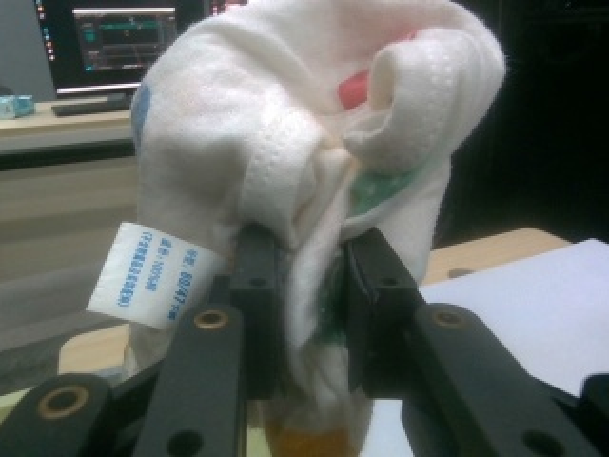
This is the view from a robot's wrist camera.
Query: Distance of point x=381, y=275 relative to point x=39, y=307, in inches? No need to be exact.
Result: Somewhere around 67 in.
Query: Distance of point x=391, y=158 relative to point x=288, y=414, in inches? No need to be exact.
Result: Somewhere around 2 in.
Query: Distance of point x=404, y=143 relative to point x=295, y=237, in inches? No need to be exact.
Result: Somewhere around 1 in.
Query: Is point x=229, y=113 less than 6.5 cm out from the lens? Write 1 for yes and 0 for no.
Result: 0
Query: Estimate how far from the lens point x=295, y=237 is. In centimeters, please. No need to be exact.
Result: The camera is 9 cm from point x=295, y=237.
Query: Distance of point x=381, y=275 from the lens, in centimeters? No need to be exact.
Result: Looks like 8 cm.
